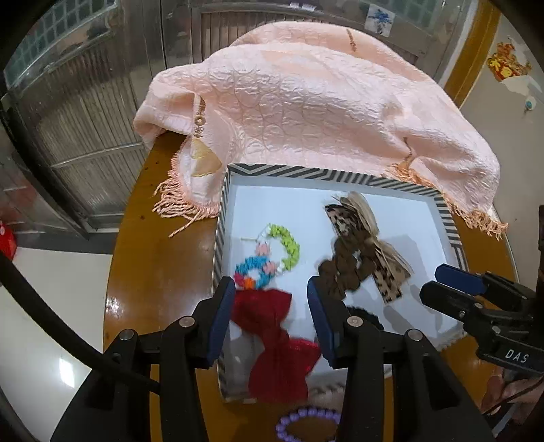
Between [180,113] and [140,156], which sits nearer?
[180,113]

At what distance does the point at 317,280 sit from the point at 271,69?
0.238m

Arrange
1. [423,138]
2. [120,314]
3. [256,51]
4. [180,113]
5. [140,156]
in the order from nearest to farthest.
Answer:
[120,314]
[180,113]
[256,51]
[423,138]
[140,156]

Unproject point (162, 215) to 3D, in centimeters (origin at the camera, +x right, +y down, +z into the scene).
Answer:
(-13.3, -1.6, 22.6)

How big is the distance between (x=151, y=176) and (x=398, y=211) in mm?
362

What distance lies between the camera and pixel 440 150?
26.8 centimetres

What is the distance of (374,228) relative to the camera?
210 millimetres

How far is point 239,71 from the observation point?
0.195 m

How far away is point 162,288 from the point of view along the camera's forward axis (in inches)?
7.43

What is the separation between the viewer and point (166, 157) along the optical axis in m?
0.273

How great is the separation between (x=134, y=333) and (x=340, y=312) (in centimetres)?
9.0

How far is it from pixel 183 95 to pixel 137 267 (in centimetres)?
19.6

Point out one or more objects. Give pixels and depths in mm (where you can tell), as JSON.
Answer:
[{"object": "leopard-print bow", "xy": [360, 224], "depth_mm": 214}, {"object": "brown scrunchie", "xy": [343, 269], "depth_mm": 194}, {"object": "purple bead bracelet", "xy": [306, 422]}, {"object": "colourful beaded bracelet", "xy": [272, 258]}, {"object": "red bow", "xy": [275, 343], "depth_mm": 154}, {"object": "pink fringed cloth", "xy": [306, 102], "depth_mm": 221}]

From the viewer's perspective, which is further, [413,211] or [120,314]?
[413,211]

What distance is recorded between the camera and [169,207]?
0.760 ft

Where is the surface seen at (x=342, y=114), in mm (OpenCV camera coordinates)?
(92, -149, 234)

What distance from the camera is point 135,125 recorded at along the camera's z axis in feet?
0.816

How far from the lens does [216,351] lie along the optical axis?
0.237ft
